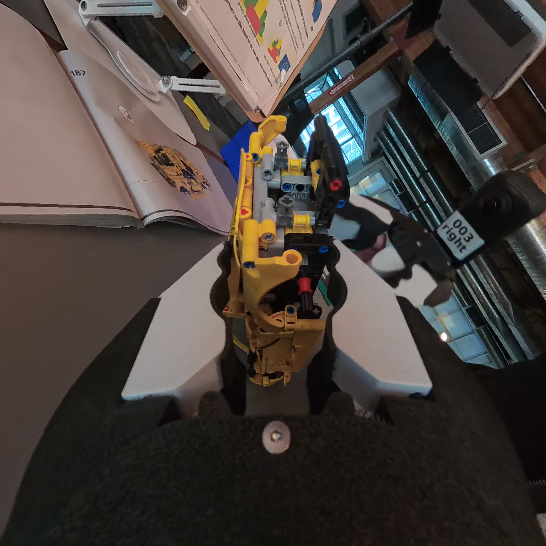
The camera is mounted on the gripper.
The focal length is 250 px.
**how much deeper in the frame is the point at (144, 30) than the open instruction booklet @ (66, 147)
1. 486.3 centimeters
2. 237.6 centimeters**
2

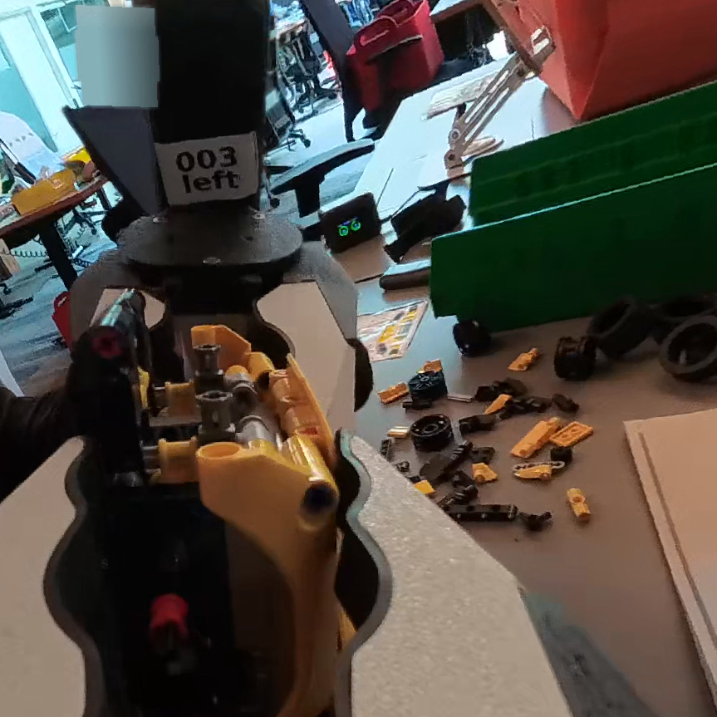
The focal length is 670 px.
**how much deeper in the frame is the point at (459, 35) than the point at (380, 358)
1. 1745.7 centimeters
2. 541.2 centimeters
3. 972.0 centimeters
4. 301.3 centimeters**
4

